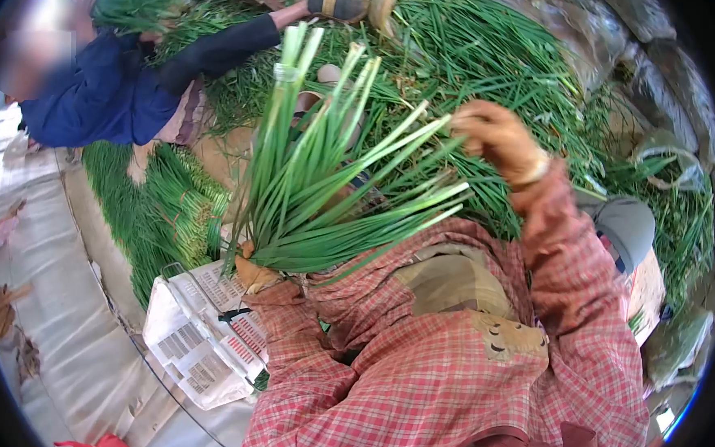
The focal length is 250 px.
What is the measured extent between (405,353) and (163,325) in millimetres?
1096

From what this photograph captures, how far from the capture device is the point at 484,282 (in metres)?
0.281

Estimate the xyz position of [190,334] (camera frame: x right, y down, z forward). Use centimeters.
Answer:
(-82.5, 55.5, 95.0)

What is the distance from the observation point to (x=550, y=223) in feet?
0.731

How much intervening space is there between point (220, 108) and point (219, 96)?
5.6cm

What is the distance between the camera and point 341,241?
1.055 ft

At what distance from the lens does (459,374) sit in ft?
0.563

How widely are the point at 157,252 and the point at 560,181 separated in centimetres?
135.2

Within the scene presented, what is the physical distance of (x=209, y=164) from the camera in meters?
0.828

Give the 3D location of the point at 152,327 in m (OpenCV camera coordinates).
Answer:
(-0.843, 0.431, 0.708)

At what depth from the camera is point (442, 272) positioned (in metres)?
0.323

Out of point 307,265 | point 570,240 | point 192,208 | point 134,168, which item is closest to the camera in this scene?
point 570,240

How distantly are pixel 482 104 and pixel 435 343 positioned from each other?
0.850ft

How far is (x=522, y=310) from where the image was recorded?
0.991ft

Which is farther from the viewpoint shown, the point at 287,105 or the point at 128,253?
the point at 128,253

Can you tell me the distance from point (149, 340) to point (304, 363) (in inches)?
40.48

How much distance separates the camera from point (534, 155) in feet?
0.696

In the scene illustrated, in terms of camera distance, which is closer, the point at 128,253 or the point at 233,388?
the point at 233,388

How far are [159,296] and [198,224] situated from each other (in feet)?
0.959

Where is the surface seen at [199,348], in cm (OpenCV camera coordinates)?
(-82.4, 65.9, 99.8)

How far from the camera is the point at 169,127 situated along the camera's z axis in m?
0.621

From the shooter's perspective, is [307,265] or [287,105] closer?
[287,105]

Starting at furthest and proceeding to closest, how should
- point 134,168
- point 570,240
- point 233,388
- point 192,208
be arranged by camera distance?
point 134,168
point 233,388
point 192,208
point 570,240
